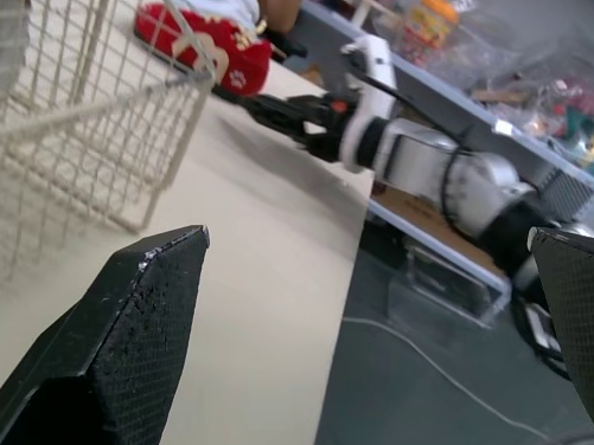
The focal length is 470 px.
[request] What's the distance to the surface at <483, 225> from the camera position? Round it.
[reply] 0.37 meters.
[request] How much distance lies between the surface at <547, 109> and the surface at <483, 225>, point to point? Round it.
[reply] 1.28 meters.
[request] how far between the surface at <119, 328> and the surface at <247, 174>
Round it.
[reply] 0.34 meters.
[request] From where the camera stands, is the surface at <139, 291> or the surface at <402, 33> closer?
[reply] The surface at <139, 291>.
